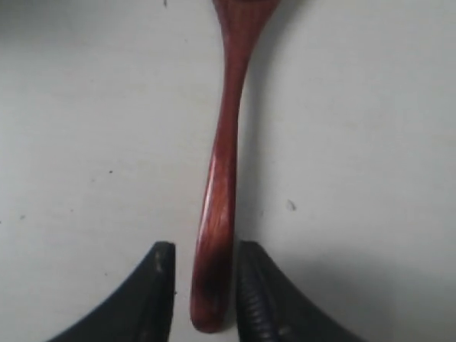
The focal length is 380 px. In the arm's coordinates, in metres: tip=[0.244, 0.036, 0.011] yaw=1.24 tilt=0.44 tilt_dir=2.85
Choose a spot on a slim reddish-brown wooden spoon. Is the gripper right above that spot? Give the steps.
Slim reddish-brown wooden spoon: pixel (244, 18)
Where the gripper would land: (208, 257)
Gap right in the picture ≈ 0.013 m
Gap up in the picture ≈ 0.095 m
Picture right, in the arm's axes = (cos(yaw), sin(yaw)) = (cos(1.24), sin(1.24)) = (0.325, 0.946)
Picture up, in the arm's axes = (-sin(yaw), cos(yaw)) = (-0.946, 0.325)
Move = gap right × picture right + gap up × picture up = 0.013 × (0.325, 0.946) + 0.095 × (-0.946, 0.325) = (-0.086, 0.043) m
New position = tip + move = (0.244, 0.036) + (-0.086, 0.043) = (0.158, 0.079) m
Distance to move = √((-0.086)² + 0.043²) = 0.096 m
Lined up (within 0.02 m)? 0.096 ≥ 0.02, so no
